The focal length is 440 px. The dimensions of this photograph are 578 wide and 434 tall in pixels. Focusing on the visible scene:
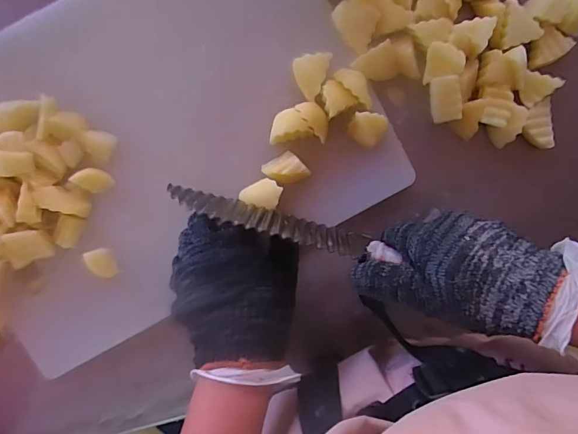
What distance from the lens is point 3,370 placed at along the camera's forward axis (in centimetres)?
39.9

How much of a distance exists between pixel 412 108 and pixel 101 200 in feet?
0.874

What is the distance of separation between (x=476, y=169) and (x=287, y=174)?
0.568 ft

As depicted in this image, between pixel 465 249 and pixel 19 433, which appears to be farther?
pixel 19 433

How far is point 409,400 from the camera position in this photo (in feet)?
0.857

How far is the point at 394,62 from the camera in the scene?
1.113 feet

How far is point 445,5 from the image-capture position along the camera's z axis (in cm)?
32.6

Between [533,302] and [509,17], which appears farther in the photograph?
[509,17]

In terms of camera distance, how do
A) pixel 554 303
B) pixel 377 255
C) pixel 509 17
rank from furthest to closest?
1. pixel 509 17
2. pixel 377 255
3. pixel 554 303

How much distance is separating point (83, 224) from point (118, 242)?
0.098ft

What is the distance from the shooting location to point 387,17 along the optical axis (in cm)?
33.1

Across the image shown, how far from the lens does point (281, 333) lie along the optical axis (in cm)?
30.9

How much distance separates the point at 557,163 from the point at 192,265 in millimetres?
310

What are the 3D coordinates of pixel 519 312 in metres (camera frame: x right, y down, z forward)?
(0.130, 0.054, 0.237)

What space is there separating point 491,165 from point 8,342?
44.2 centimetres

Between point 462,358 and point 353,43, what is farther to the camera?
point 353,43

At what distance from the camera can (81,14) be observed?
1.133 ft

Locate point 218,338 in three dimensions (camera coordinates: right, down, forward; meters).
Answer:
(-0.047, 0.082, 0.300)

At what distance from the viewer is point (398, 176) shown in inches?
14.04

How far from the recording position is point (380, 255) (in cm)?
28.6

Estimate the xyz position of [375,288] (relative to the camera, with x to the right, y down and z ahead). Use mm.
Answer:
(56, 46, 277)

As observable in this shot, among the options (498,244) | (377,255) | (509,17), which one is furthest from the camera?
(509,17)

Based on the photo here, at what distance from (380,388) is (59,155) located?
0.980ft
